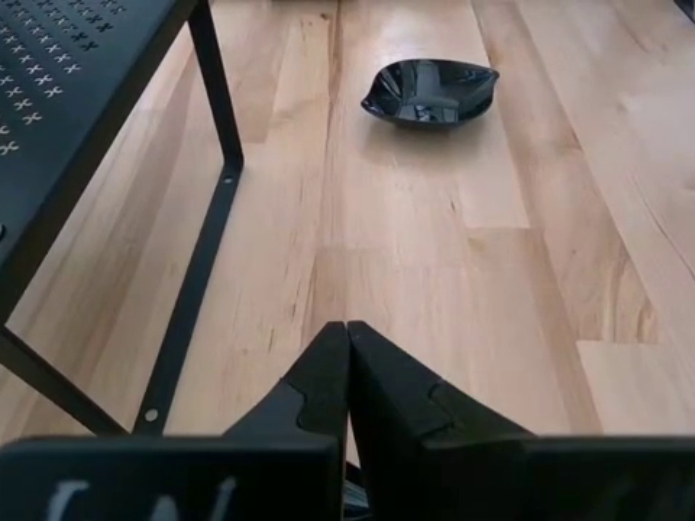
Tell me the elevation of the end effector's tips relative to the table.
~128 millimetres.
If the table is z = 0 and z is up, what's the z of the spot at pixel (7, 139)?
~138 millimetres.
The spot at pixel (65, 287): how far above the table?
~0 millimetres.
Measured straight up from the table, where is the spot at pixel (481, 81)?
~23 millimetres.
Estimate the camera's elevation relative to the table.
~227 millimetres.
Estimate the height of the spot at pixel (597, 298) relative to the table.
~0 millimetres.
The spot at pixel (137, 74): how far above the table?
~134 millimetres.
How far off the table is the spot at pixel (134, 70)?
~136 millimetres.
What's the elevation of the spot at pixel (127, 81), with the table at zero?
~136 millimetres.
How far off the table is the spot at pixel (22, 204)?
~138 millimetres.
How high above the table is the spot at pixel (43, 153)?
~138 millimetres.
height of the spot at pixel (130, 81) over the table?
~134 millimetres.
